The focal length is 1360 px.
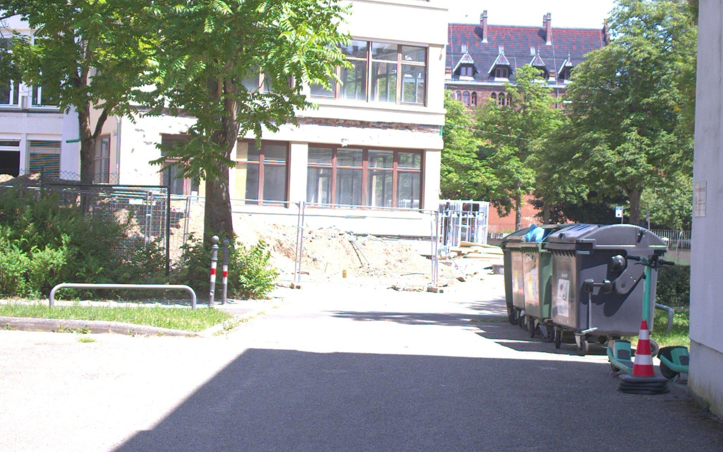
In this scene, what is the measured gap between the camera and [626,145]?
65.3 metres

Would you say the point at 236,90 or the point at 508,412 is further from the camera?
the point at 236,90

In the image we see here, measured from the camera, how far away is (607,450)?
878cm

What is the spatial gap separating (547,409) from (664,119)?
5634 centimetres

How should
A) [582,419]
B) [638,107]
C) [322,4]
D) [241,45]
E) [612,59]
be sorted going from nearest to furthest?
[582,419], [241,45], [322,4], [612,59], [638,107]

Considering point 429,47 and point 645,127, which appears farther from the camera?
point 645,127

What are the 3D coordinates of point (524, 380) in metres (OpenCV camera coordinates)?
(1.48, 1.39, 12.39)

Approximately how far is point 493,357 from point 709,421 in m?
4.47

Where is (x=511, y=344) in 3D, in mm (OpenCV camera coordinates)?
(1775, 1395, 16137)

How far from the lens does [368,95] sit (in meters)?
61.8

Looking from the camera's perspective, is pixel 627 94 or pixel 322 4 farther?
pixel 627 94

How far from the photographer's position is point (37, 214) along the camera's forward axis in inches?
871

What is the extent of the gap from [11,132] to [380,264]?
69.2 feet

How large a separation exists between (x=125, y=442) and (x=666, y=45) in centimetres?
5626

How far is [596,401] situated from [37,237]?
13.0 meters

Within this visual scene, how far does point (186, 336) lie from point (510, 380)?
4443 mm

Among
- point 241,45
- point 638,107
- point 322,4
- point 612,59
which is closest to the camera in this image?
point 241,45

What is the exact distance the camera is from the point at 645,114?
6246 centimetres

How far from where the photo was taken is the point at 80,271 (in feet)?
71.6

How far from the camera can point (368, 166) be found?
53.7 meters

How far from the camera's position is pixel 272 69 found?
23078 millimetres

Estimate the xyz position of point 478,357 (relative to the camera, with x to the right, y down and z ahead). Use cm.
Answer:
(123, 138, 1435)

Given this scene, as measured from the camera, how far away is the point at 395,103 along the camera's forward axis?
53.8 m
